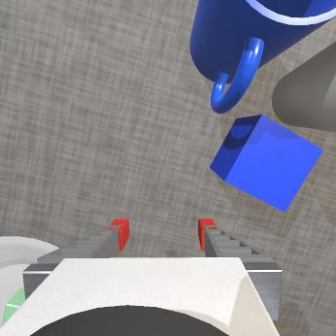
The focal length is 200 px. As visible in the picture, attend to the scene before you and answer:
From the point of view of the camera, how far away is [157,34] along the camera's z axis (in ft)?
0.609

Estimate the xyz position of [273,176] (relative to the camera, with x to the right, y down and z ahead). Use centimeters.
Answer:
(8.5, 0.7, 15.2)

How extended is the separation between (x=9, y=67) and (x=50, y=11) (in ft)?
0.212

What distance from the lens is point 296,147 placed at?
14.7 cm

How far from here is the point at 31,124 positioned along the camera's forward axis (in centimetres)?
20.3

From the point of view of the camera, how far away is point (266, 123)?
0.144 meters

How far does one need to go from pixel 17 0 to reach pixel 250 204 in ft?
0.986

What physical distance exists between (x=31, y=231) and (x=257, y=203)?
0.249m

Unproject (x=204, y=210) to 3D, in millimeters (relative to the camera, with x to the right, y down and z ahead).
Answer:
(42, 47, 219)

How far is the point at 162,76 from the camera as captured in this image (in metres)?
0.193

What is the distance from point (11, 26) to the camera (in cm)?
18.7

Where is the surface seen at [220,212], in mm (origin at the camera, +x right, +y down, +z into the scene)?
(61, 50, 219)

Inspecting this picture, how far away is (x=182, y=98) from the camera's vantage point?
197mm

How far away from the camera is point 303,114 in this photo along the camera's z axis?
0.149 meters

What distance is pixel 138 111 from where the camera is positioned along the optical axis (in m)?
0.200
